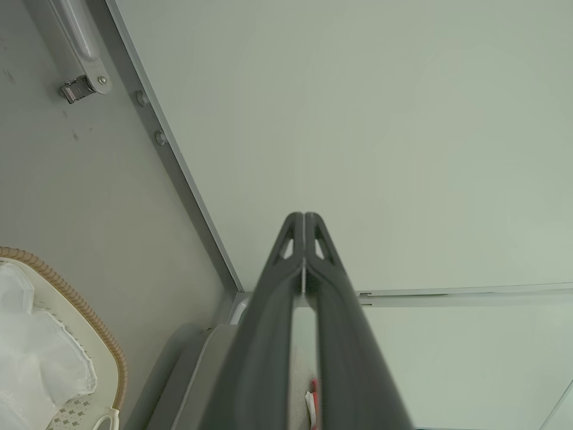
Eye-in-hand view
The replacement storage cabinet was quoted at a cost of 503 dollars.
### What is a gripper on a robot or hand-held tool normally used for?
It is normally used for grasping and holding objects.

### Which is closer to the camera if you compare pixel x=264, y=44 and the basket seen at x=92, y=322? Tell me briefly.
I'd say the basket seen at x=92, y=322.

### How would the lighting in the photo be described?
Dim and slightly greenish

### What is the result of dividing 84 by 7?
12

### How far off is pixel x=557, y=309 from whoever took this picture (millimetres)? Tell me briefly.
765 mm.

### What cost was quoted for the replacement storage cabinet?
503 dollars

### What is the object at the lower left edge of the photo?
A basket with a white lining

